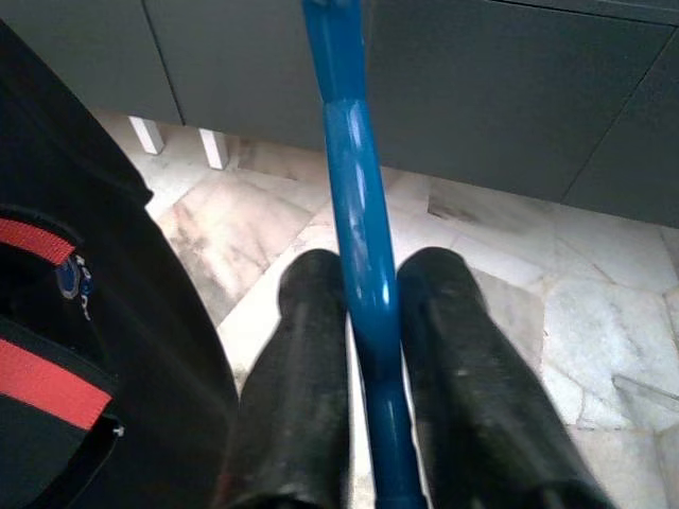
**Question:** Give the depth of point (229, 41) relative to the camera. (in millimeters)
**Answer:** About 656 mm

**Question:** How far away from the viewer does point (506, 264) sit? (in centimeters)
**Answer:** About 92.9 cm

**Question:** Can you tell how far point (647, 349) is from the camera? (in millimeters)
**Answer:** About 825 mm

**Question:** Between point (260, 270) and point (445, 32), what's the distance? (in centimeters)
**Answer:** About 57.8 cm

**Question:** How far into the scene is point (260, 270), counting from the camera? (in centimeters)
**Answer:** About 91.6 cm

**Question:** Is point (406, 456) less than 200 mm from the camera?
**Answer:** Yes

